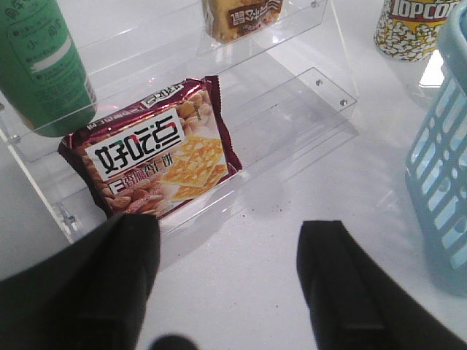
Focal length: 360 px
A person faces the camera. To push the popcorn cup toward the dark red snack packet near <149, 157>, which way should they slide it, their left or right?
right
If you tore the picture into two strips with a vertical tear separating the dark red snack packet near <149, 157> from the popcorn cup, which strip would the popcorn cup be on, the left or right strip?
right
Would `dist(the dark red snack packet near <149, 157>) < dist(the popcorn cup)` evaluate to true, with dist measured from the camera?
yes
